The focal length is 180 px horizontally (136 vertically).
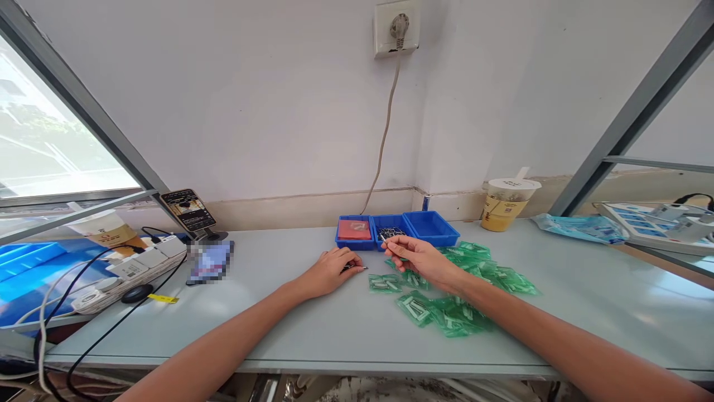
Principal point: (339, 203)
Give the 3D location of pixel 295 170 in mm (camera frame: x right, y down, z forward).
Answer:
(-152, -149, 608)

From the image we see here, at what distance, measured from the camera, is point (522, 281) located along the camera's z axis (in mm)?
321

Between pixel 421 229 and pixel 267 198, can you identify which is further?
pixel 267 198

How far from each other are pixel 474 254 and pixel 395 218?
8.56 inches

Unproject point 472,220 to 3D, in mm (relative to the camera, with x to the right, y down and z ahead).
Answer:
(415, 71, 549)

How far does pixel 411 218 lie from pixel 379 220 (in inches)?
3.87

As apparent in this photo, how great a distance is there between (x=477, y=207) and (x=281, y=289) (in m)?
0.586

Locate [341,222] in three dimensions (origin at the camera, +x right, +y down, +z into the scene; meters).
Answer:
(0.006, 0.078, 0.521)

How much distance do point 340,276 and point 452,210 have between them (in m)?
0.423

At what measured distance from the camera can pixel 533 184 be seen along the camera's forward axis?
40.1cm

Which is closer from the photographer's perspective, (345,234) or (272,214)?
(345,234)

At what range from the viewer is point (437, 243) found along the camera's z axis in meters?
0.440

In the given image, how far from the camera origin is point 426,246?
32.4 cm

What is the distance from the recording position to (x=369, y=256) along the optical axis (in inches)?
17.45

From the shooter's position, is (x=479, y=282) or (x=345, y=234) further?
(x=345, y=234)

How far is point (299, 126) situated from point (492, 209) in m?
0.663

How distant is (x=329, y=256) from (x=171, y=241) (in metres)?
0.436

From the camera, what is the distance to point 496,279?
0.329 metres

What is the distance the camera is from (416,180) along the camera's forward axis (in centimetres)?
56.8

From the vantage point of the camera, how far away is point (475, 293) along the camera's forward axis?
0.865 feet

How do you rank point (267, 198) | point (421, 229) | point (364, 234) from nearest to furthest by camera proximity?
1. point (364, 234)
2. point (421, 229)
3. point (267, 198)

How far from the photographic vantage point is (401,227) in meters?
0.526

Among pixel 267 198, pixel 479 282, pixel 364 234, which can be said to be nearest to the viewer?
pixel 479 282
